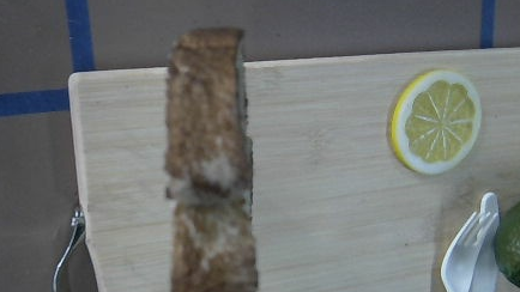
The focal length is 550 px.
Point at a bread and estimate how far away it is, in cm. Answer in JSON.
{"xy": [210, 148], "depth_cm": 9.7}
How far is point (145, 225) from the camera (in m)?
0.270
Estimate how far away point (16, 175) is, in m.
0.258
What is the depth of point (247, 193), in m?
0.099
